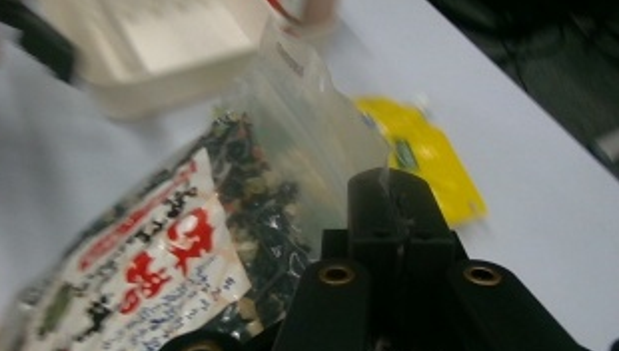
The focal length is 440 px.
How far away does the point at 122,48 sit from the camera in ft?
1.354

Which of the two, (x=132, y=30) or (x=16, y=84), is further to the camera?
(x=132, y=30)

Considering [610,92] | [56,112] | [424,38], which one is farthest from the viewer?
[610,92]

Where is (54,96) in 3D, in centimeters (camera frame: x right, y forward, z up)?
(-21.1, 37.7, 6.5)

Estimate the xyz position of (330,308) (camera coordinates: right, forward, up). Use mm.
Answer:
(3, 63, -20)

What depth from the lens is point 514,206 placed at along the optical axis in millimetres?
366

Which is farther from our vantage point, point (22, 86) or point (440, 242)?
point (22, 86)

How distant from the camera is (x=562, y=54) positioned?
62.09 inches

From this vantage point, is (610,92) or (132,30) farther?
(610,92)

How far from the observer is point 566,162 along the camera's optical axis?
405 millimetres

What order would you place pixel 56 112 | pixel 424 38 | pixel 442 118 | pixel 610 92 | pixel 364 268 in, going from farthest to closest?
pixel 610 92 > pixel 424 38 > pixel 442 118 > pixel 56 112 > pixel 364 268

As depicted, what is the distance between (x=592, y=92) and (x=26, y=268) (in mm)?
1710

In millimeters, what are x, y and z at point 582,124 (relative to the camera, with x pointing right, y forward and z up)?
(901, 1370, 169)

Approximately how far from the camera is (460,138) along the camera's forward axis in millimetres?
406

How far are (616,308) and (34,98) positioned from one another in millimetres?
498

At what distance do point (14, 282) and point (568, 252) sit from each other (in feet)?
1.338

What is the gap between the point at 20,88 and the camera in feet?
1.240

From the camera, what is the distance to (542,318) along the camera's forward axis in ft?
0.193

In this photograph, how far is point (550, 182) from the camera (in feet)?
1.270

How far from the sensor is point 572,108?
1.408 metres

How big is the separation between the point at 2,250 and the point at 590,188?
0.476 metres

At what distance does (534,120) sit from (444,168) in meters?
0.148

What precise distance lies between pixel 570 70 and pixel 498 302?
1.776 m
